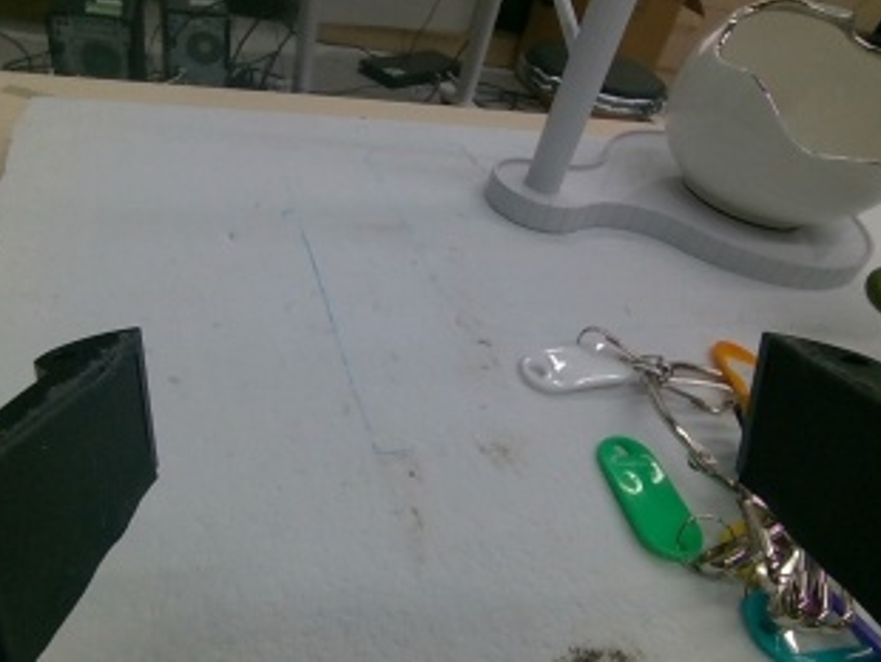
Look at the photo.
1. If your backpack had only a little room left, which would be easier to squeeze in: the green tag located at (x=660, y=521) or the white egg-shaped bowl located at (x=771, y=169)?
the green tag
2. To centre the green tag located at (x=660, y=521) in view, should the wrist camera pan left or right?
right
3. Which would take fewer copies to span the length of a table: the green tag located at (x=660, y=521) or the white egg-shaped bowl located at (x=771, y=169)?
the white egg-shaped bowl
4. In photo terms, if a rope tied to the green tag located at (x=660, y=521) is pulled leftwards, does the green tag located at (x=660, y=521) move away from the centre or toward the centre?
toward the centre
